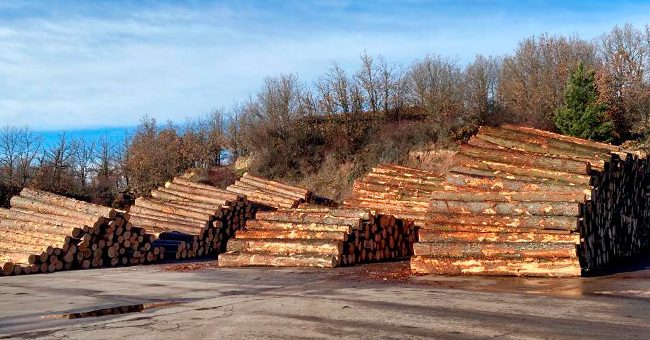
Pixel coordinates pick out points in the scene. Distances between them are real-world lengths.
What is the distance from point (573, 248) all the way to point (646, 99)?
2998 cm

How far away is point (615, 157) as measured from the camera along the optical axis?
14473 mm

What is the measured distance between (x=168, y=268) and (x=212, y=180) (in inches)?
922

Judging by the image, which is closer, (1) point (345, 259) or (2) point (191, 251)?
(1) point (345, 259)

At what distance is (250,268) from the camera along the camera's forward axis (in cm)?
1495

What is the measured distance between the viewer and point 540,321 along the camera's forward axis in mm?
7469

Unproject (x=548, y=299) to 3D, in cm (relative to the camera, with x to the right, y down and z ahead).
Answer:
(323, 186, 923)

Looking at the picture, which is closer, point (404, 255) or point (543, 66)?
point (404, 255)

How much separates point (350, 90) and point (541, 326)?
118ft

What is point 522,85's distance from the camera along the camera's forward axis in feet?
142

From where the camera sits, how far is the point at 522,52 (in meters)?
47.0

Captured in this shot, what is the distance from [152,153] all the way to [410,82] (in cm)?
1777

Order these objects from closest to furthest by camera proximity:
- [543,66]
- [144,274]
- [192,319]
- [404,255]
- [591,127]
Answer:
[192,319] → [144,274] → [404,255] → [591,127] → [543,66]

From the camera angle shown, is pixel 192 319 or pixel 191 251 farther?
pixel 191 251

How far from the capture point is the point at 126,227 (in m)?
16.9

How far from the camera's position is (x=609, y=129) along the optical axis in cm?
3569

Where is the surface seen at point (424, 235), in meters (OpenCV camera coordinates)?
(2.03, 1.34, 13.01)

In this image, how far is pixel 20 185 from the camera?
31592mm

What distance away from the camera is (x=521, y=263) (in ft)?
38.4

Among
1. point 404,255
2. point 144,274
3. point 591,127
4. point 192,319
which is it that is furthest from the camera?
point 591,127

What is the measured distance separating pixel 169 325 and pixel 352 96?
35.7m

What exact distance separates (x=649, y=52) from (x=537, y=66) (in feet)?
23.6

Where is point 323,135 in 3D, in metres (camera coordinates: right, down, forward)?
(-0.10, -2.22, 41.17)
